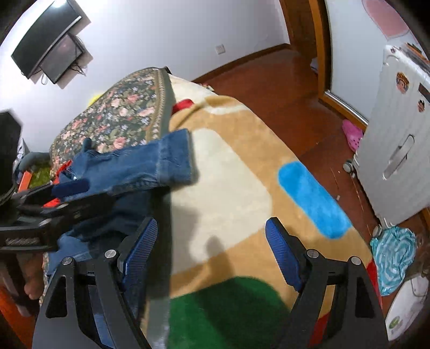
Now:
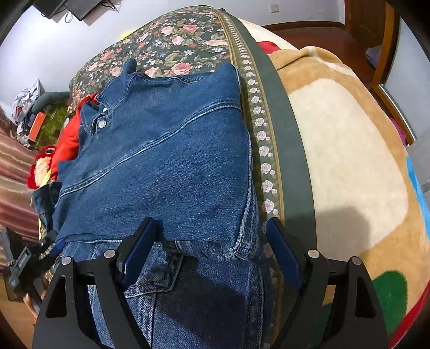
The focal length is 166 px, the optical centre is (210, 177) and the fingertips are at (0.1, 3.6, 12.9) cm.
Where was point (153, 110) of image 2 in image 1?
[100, 180]
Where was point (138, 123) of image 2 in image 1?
[92, 190]
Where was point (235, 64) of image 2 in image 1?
[147, 135]
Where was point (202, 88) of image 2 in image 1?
[123, 162]
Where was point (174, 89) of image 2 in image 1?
[112, 162]
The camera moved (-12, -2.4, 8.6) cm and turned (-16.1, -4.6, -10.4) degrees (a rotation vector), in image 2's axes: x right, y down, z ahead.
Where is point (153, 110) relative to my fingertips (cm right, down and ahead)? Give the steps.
Same point in image 1: (100, 180)
Lens distortion: too large to triangulate
Estimated depth ≈ 21.3 cm
Right of the camera ≈ -8.1 cm
Down from the camera ≈ -9.6 cm
From the fingertips = (right, down, depth) − fingertips = (-8.1, -9.6, 21.3) − (0.1, 3.6, 12.9) = (-8.2, -13.2, 8.4) cm
Between the fingers? no
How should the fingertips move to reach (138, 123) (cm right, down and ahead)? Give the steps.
Same point in image 1: (92, 190)
Lens distortion: too large to triangulate
Estimated depth ≈ 21.1 cm
Right of the camera ≈ -10.2 cm
Down from the camera ≈ -7.8 cm
From the fingertips = (right, down, depth) − fingertips = (-10.2, -7.8, 21.1) − (0.1, 3.6, 12.9) = (-10.3, -11.4, 8.2) cm
Between the fingers? no
